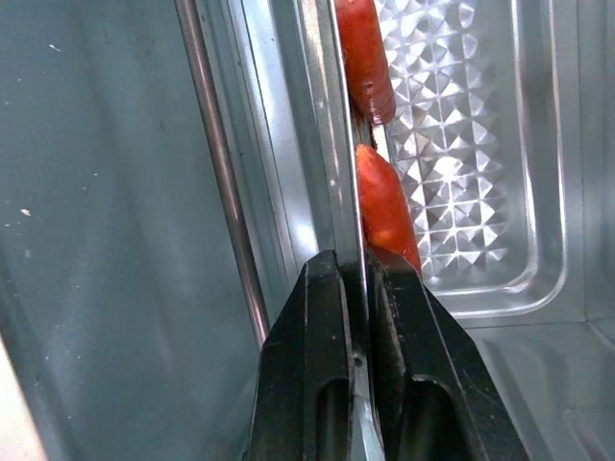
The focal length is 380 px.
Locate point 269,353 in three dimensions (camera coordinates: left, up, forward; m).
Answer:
(0.006, -0.021, 0.063)

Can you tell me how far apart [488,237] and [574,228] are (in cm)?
4.2

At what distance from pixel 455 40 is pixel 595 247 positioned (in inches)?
5.21

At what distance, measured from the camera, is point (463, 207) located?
217mm

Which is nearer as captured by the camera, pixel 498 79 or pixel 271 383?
pixel 271 383

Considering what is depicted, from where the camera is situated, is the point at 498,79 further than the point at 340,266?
Yes

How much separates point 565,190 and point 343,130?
18.2 centimetres

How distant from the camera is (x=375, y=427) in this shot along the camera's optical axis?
0.273 ft

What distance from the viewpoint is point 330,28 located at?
0.236 ft

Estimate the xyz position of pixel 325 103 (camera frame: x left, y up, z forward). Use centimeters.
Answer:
(-0.4, 2.5, 7.3)

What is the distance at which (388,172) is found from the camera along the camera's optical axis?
0.383 feet

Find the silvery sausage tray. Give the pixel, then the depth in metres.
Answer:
(338, 126), 0.074 metres

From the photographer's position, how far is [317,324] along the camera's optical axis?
2.56 inches

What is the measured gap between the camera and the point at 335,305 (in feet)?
0.226

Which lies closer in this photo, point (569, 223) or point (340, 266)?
point (340, 266)

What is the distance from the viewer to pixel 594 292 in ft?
0.668

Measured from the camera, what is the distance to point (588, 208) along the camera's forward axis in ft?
0.643

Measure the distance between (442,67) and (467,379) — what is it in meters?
0.187
